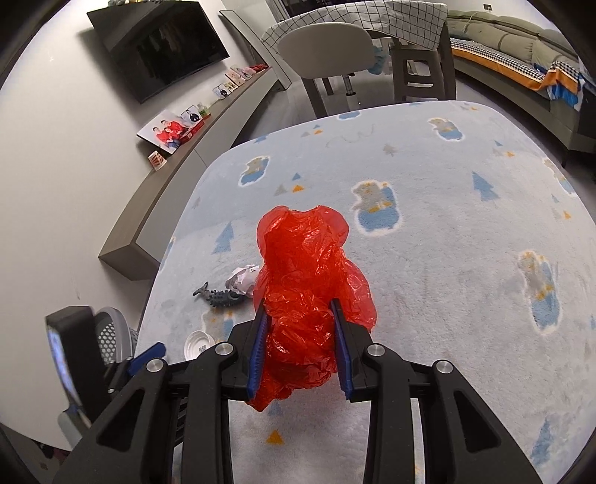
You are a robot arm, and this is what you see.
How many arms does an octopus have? eight
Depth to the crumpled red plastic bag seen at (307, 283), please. 4.3 inches.
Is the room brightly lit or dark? brightly lit
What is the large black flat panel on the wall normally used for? watching programmes and videos
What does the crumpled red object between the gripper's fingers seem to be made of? thin plastic
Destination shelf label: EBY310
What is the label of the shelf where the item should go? EBY310
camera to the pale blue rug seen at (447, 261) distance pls 7.2 inches.
